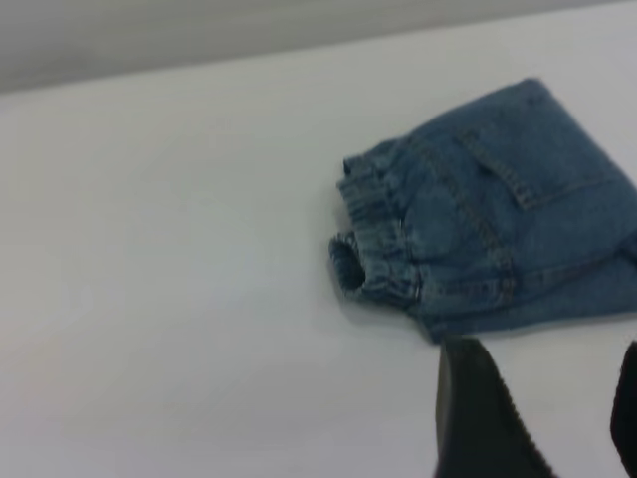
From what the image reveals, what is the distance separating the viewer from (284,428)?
467 mm

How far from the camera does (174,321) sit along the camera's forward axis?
1.717ft

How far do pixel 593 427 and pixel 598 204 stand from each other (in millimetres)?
191

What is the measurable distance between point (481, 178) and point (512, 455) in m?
0.495

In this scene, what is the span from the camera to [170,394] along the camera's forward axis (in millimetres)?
484

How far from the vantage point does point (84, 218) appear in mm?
590

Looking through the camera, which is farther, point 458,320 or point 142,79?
point 142,79

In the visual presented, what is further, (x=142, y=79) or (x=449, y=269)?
(x=142, y=79)

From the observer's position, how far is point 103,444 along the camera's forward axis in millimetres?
462

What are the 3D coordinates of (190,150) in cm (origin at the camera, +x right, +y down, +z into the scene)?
(-14.2, -10.0, 64.3)

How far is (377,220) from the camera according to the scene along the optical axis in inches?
21.54

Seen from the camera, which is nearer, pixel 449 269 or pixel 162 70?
pixel 449 269

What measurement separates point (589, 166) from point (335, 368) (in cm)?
29.8

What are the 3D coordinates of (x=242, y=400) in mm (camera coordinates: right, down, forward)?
(-65, 122, 481)

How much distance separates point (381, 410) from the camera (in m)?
0.474

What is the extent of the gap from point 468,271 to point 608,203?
14.6 centimetres

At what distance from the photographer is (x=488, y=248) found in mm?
506

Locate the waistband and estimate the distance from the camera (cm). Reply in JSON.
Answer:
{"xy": [373, 234], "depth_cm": 54.5}
